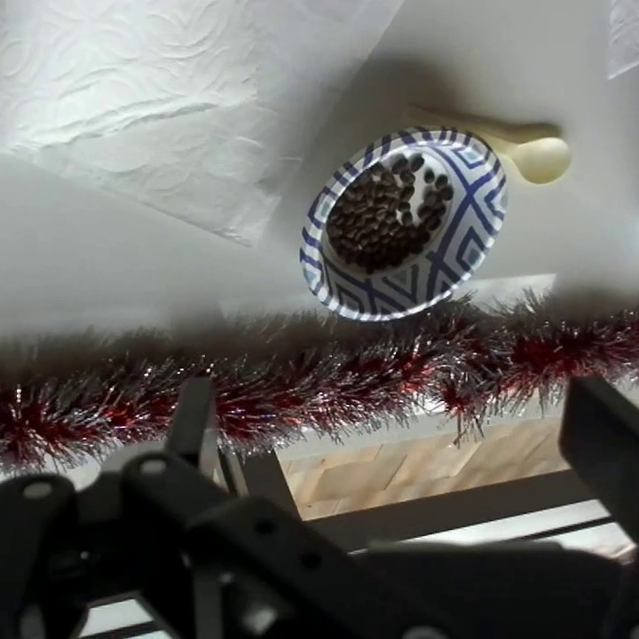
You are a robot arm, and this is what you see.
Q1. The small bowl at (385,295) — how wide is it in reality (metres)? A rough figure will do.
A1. 0.15m

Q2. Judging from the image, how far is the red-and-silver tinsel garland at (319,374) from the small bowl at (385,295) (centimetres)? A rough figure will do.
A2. 9cm

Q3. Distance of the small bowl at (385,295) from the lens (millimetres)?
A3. 480mm

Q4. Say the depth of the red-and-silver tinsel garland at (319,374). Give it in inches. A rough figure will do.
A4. 21in

